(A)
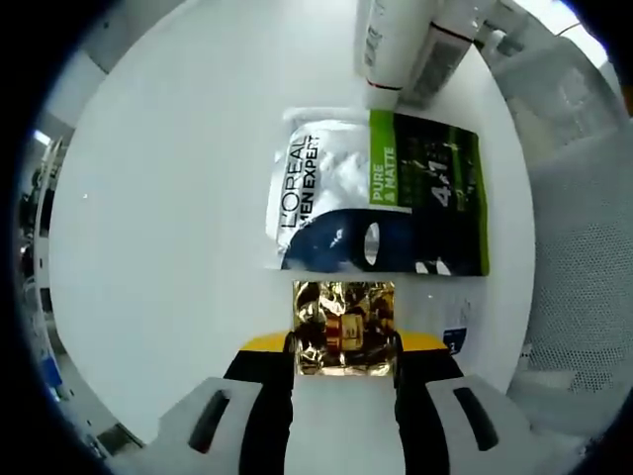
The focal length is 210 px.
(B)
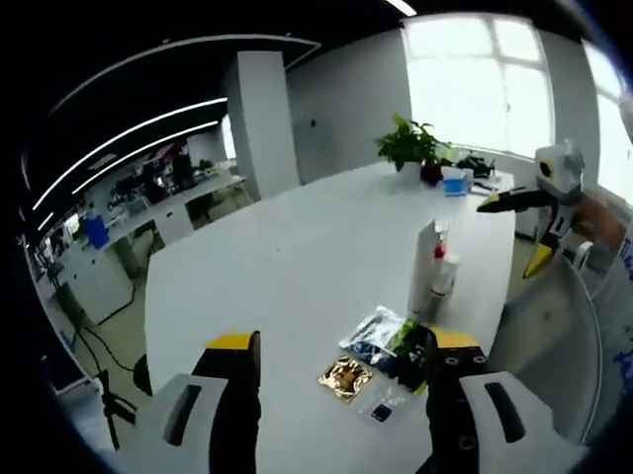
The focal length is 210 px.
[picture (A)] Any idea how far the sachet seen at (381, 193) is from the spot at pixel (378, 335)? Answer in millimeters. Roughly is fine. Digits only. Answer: 88
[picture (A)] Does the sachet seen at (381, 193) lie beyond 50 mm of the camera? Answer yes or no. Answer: yes
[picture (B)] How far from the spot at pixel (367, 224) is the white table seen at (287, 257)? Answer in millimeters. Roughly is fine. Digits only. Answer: 290
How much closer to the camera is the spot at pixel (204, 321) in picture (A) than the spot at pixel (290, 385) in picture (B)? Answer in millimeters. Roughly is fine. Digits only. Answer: 140
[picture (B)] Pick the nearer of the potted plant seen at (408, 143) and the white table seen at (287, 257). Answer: white table
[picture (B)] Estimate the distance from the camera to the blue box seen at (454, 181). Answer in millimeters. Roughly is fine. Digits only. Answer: 851
